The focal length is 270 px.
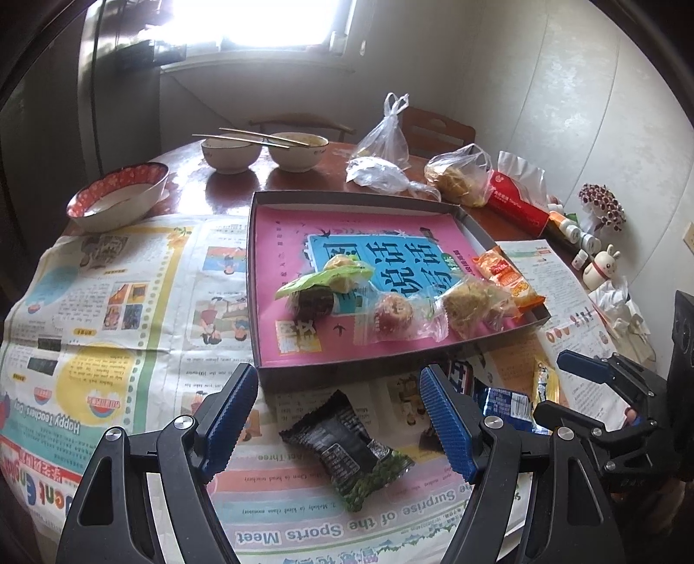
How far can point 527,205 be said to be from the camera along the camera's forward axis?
467 mm

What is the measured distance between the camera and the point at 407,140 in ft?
3.474

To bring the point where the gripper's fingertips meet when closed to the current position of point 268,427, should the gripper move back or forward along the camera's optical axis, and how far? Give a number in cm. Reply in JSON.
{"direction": "forward", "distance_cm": 2.5}

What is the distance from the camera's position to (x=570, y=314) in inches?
12.36

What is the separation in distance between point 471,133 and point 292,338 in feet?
4.567

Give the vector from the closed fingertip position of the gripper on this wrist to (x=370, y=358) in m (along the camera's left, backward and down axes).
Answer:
(-0.018, -0.032, 0.003)

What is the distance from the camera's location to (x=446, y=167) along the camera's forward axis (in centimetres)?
46.1

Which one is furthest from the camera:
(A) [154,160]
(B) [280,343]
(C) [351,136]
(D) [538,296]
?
(C) [351,136]

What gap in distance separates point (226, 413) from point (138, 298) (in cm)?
19.1

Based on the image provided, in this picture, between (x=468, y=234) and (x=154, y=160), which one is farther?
(x=154, y=160)

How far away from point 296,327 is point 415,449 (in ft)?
0.420

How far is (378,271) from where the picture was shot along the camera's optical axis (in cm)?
26.9

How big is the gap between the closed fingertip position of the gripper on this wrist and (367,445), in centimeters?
5.3

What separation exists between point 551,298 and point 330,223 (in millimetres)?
358

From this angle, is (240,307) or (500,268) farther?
(500,268)

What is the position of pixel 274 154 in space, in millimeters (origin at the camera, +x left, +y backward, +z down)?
(117, -408, -247)

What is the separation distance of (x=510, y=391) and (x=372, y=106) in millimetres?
1369

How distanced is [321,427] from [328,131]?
1289mm

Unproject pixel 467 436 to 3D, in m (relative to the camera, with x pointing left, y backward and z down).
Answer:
(-0.039, -0.068, 0.043)

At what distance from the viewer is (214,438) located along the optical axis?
0.220 ft

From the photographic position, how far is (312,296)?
0.652 feet

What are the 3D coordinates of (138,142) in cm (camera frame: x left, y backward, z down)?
(78.7, -67.6, -60.0)

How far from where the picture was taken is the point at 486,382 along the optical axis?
8.25 inches

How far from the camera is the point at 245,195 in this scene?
14.14 inches

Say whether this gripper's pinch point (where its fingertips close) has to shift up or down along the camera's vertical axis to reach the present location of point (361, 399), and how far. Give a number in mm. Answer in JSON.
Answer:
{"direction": "down", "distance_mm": 39}

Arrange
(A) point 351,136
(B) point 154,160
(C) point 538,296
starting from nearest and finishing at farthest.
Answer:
1. (C) point 538,296
2. (B) point 154,160
3. (A) point 351,136

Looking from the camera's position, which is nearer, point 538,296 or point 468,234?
point 538,296
